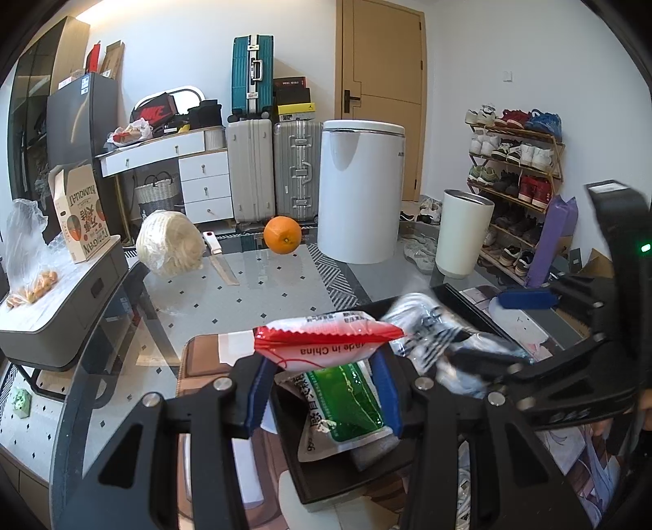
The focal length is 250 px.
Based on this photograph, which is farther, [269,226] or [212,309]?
[269,226]

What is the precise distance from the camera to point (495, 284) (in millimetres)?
352

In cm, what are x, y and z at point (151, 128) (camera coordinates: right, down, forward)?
(-123.1, -101.7, 124.7)

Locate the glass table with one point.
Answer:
(265, 294)

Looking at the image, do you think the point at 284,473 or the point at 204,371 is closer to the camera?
the point at 284,473

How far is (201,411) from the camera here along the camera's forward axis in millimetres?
61

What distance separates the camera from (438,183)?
2.136 m

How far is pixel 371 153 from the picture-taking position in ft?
1.054

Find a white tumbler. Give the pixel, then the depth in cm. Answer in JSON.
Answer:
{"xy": [463, 232], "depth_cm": 32.3}

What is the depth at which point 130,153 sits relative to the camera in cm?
115.8

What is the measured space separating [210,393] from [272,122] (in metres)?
1.736

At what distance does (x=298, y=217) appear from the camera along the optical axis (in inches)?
68.59

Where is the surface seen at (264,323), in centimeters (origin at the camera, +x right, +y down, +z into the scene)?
(-6.9, 6.0, 27.7)

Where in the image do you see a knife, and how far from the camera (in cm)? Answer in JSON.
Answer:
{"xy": [220, 261], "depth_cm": 39.9}

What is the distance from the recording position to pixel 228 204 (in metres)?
1.594

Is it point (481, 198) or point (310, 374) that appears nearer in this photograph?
point (310, 374)

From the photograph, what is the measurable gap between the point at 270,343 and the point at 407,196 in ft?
8.634

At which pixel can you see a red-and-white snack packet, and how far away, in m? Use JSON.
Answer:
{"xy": [326, 334], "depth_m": 0.096}

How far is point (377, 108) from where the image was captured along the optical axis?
6.195ft

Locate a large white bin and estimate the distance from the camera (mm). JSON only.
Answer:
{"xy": [361, 188], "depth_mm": 350}

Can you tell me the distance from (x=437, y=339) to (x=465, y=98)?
2264 millimetres

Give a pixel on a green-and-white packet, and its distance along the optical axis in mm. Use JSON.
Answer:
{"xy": [346, 404], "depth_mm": 154}

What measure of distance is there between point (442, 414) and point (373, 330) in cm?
4.8
